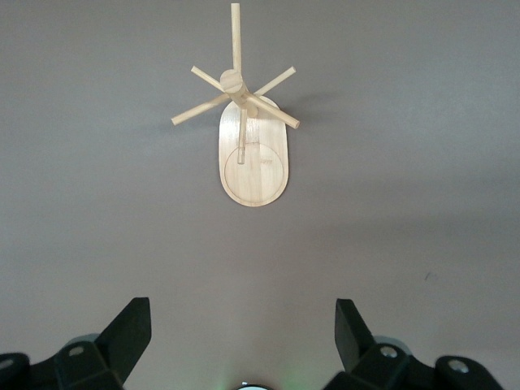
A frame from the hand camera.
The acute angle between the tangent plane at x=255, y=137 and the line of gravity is 89°.
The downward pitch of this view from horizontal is 80°.
